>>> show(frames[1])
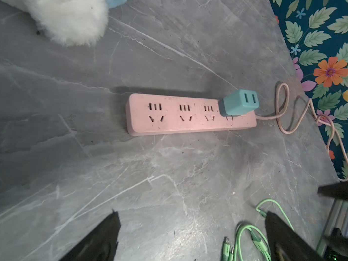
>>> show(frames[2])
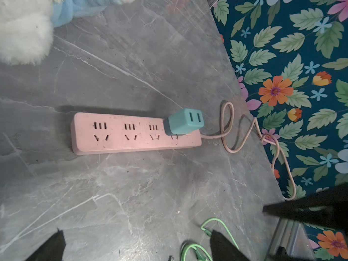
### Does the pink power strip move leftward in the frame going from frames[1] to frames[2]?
yes

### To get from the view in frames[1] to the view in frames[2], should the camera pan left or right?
right

